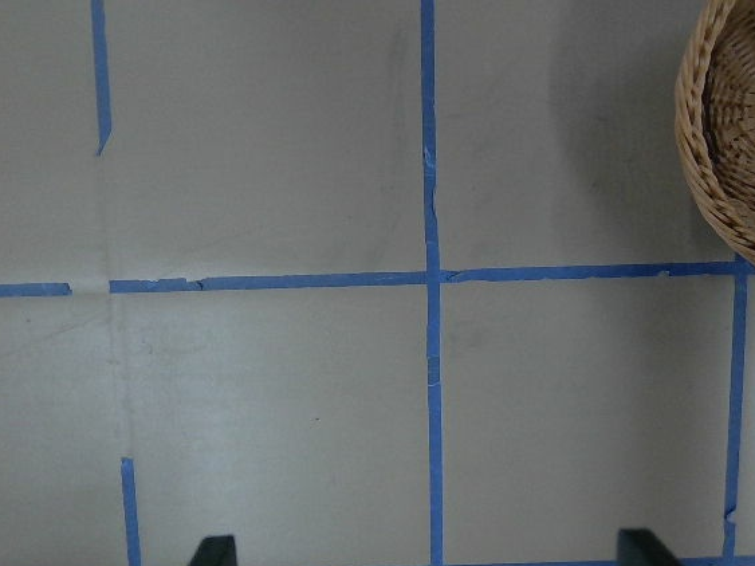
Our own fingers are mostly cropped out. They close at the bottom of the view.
to reach the basket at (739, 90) the gripper should move how much each direction in its frame
Give it in inches. Roughly is fine. -> Right by 10 inches; up by 8 inches; forward by 12 inches.
